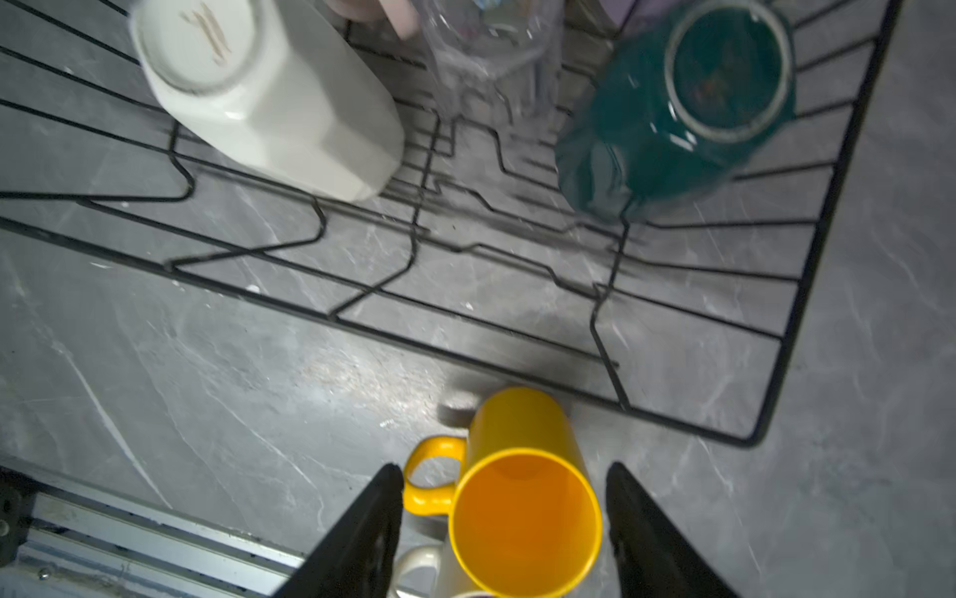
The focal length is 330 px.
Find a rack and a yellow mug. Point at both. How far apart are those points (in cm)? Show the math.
Rack: pixel (449, 217), depth: about 26.1 cm
Yellow mug: pixel (519, 505), depth: about 23.2 cm
Difference across the image: about 20.1 cm
Depth difference = 26.1 - 23.2 = 2.9 cm
Straight-line distance = sqrt(difference across the image^2 + depth difference^2) = sqrt(20.1^2 + 2.9^2) = 20.3 cm
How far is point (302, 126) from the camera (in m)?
0.15
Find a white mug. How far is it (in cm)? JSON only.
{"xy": [443, 561], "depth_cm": 23.1}
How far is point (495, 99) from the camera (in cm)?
16.4
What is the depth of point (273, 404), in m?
0.28
